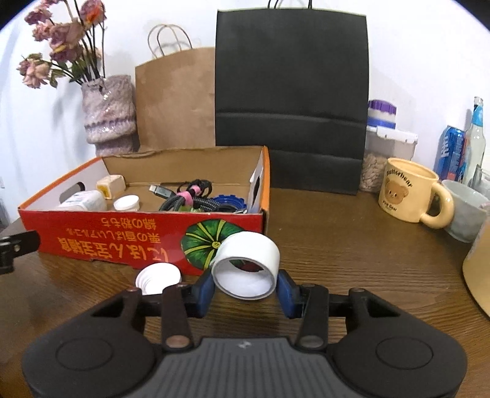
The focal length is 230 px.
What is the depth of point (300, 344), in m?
0.056
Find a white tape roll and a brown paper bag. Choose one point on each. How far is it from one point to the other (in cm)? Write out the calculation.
White tape roll: pixel (254, 248), depth ≈ 13.1 cm
Brown paper bag: pixel (178, 101), depth ≈ 39.2 cm
Difference across the image ≈ 28.9 cm
Depth difference = 39.2 - 13.1 = 26.1 cm
Total distance = √(difference across the image² + depth difference²) = √(28.9² + 26.1²) = 38.9 cm
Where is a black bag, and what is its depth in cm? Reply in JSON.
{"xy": [291, 92], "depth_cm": 31.4}
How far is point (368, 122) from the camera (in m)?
0.317
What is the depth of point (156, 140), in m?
0.446
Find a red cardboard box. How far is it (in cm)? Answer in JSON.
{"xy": [122, 242], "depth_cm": 19.1}
